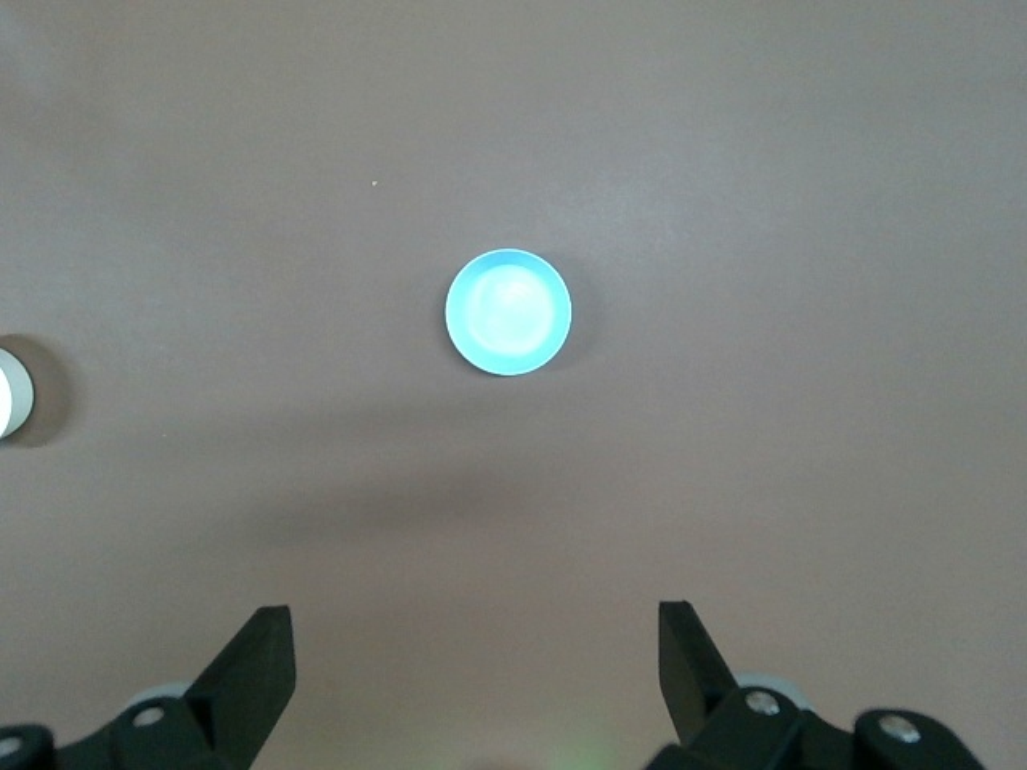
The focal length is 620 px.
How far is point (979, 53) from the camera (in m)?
0.60
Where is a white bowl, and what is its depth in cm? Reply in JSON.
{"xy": [8, 392], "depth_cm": 60.1}
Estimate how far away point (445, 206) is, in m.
0.62
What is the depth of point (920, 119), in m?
0.60
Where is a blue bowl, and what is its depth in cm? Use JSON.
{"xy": [507, 313], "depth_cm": 62.3}
